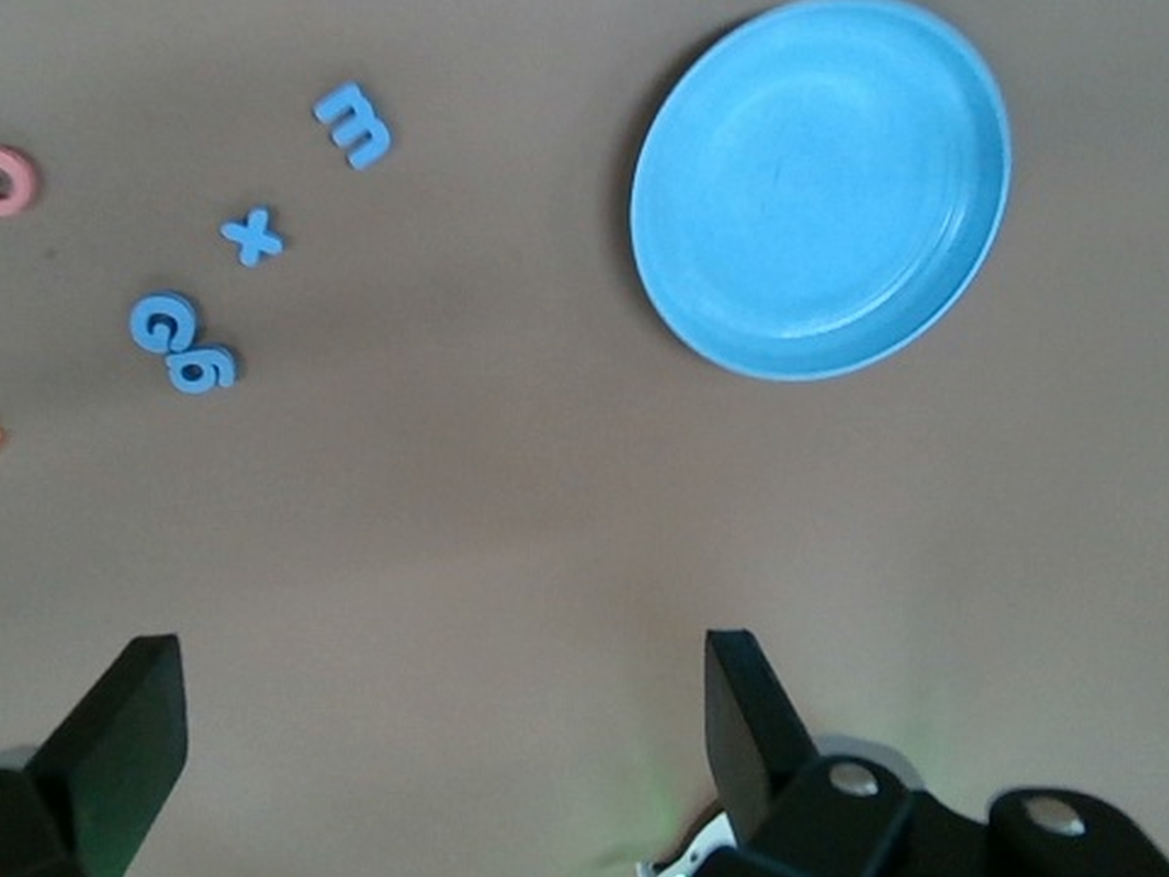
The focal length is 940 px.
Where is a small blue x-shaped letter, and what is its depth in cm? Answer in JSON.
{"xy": [249, 234], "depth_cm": 46.4}
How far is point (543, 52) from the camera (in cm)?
45.3
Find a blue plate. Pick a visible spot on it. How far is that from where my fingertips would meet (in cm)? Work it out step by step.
Where the fingertips would meet: at (444, 654), depth ≈ 16.4 cm
Blue plate: at (822, 173), depth ≈ 48.6 cm
Ahead = object depth - fingertip depth = 48.6 - 16.4 = 32.2 cm
Right of the fingertips ≈ 17.5 cm
Down from the fingertips ≈ -13.2 cm
Total distance = sqrt(ahead^2 + right^2 + down^2) = sqrt(32.2^2 + 17.5^2 + (-13.2)^2) = 39.0 cm
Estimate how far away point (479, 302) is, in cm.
49.7
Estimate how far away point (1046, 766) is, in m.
0.672
